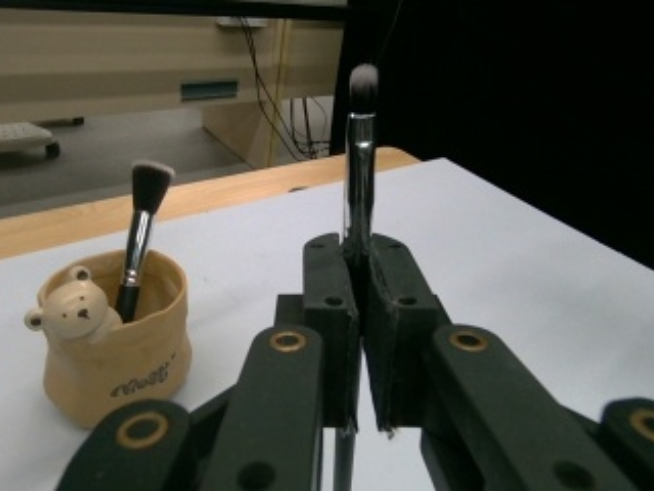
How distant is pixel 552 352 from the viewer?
375mm

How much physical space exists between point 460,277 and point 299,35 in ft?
4.724

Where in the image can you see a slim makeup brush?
[358, 154]

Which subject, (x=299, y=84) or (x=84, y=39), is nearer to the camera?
(x=84, y=39)

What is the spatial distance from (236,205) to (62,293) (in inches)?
11.28

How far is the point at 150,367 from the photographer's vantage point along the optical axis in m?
0.246

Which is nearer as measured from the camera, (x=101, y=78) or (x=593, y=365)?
(x=593, y=365)

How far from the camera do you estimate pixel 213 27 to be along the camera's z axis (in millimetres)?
1402

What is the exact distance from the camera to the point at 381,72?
147.7 cm

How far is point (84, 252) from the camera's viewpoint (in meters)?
0.376

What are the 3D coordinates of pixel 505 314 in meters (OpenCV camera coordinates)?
(0.161, 0.062, 0.407)

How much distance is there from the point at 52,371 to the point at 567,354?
14.95 inches

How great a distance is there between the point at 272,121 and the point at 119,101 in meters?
0.588

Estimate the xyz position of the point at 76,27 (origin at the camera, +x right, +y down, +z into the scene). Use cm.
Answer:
(-67.6, -58.8, 115.9)

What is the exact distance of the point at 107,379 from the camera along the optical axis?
23.2 centimetres

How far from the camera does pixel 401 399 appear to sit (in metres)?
0.083

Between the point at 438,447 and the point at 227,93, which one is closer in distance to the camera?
the point at 438,447

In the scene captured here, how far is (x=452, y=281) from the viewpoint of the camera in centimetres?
43.6
